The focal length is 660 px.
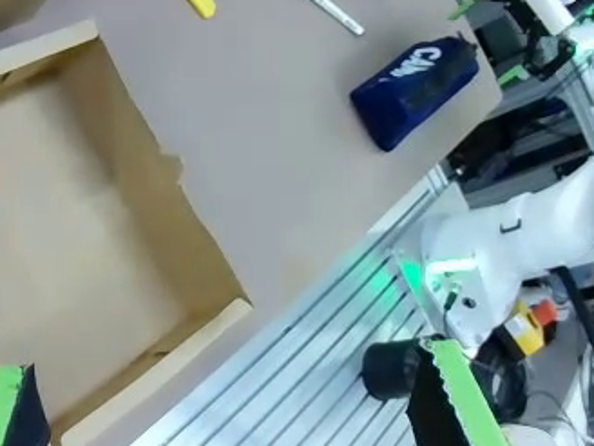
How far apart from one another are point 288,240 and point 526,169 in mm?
1949

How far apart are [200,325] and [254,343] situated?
0.297 m

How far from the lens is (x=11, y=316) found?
1.426 ft

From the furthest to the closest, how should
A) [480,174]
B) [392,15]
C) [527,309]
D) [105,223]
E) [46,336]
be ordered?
[480,174] → [527,309] → [392,15] → [105,223] → [46,336]

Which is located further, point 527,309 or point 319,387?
point 527,309

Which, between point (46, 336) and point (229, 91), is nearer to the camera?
point (46, 336)

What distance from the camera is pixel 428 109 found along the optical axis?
29.74 inches

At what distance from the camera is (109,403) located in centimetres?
38.6

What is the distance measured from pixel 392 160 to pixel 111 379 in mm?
443

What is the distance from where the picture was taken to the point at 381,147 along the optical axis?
0.769 metres

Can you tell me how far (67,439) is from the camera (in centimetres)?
35.8

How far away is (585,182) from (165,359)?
668 mm

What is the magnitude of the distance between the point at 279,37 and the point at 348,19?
0.126 m

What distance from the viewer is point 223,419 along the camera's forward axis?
711mm

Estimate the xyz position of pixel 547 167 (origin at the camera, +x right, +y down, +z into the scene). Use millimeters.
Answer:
(878, -184, 2180)

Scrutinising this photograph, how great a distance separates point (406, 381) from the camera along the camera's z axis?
83.3cm

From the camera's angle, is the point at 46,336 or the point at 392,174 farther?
the point at 392,174

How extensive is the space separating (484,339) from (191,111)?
65.5 cm

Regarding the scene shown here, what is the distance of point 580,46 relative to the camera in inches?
73.02

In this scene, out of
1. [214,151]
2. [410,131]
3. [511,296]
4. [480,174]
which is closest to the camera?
[214,151]

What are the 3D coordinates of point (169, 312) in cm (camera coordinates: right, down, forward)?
(-10.3, 7.4, 52.6)

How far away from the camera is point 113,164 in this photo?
0.504m

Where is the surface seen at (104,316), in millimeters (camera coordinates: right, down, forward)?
(-146, 72, 485)
